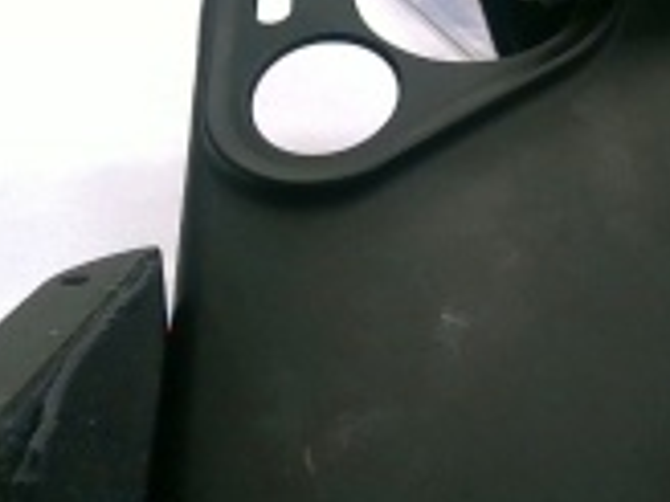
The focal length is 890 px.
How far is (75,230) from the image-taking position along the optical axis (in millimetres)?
221

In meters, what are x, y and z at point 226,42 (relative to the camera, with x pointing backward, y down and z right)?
(-0.107, -0.024, -0.012)

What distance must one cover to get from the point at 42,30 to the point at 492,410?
234 millimetres

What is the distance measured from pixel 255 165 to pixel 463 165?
23mm

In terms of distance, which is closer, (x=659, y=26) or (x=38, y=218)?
(x=659, y=26)

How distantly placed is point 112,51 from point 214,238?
0.653 ft

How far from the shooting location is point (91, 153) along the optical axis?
24.4 cm

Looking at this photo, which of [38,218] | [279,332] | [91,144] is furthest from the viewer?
[91,144]

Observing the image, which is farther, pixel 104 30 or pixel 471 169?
pixel 104 30

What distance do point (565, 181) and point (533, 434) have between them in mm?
28

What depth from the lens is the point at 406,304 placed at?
0.306 ft

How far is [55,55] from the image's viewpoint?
273mm

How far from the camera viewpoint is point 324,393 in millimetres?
91

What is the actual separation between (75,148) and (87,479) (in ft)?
0.58

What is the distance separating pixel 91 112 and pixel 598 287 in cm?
19.6

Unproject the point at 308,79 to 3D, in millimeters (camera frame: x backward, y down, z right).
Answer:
(-299, -56, -8)

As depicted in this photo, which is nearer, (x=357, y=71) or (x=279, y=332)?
(x=279, y=332)

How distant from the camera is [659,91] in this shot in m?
0.10

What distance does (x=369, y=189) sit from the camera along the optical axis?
9.9 centimetres

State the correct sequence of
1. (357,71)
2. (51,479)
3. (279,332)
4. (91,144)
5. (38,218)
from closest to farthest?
(51,479) → (279,332) → (38,218) → (91,144) → (357,71)

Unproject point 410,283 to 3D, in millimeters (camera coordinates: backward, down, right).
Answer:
(-94, 4, 8)

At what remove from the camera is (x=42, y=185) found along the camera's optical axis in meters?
0.23

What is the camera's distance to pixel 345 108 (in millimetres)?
292
